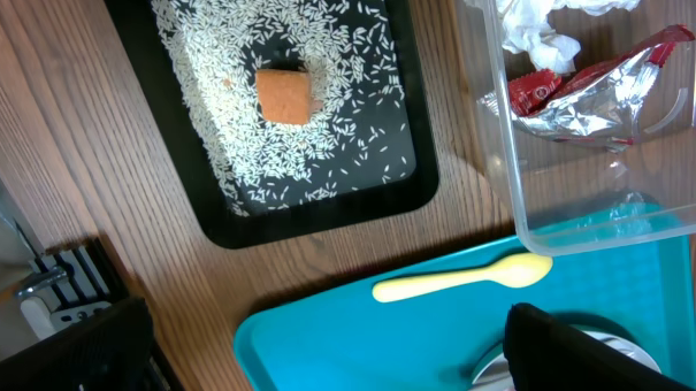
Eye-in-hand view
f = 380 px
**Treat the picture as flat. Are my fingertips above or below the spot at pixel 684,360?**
In the picture, the fingertips are above the spot at pixel 684,360.

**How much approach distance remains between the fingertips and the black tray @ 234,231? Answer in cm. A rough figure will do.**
19 cm or so.

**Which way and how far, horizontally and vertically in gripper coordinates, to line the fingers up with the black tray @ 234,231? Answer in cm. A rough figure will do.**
The alignment correction needed for the black tray @ 234,231 in the end effector's frame is 8 cm to the left and 10 cm down.

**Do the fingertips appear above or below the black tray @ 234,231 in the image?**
The fingertips appear below the black tray @ 234,231 in the image.

